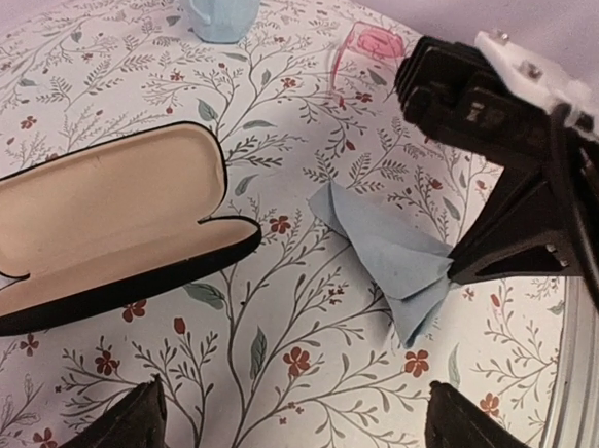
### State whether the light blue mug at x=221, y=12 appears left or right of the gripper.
left

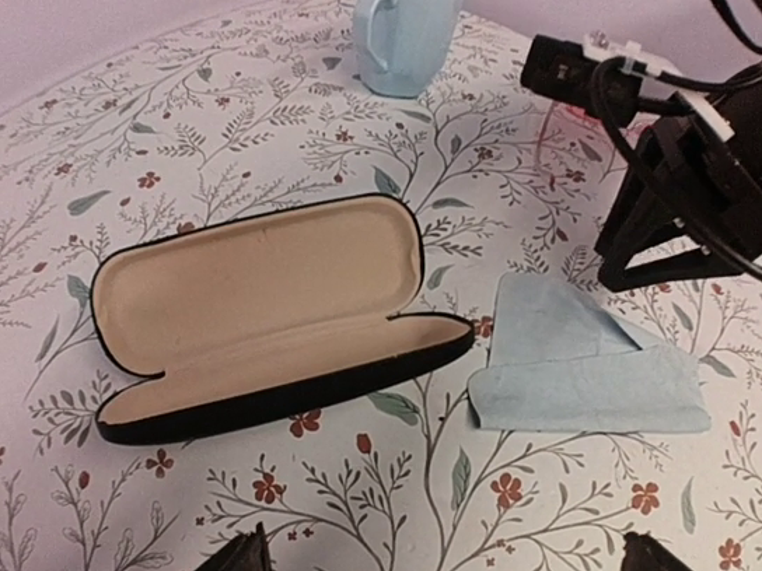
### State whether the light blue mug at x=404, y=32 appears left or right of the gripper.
left

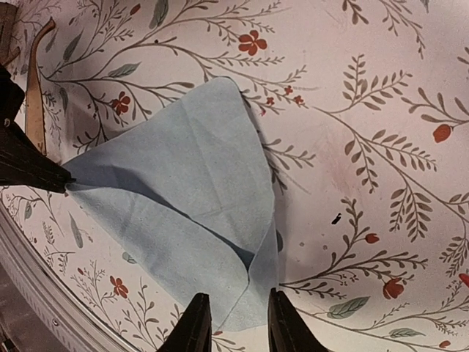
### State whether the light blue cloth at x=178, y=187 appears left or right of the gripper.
left

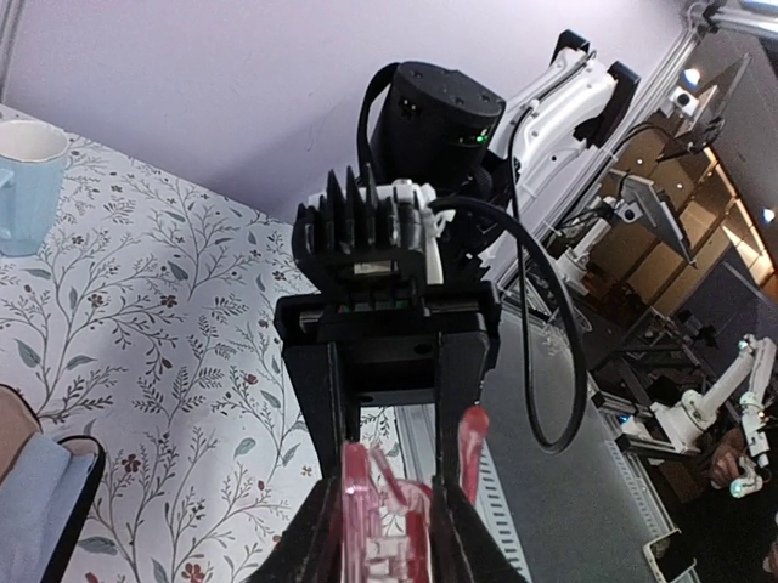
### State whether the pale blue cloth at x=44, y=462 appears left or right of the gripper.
left

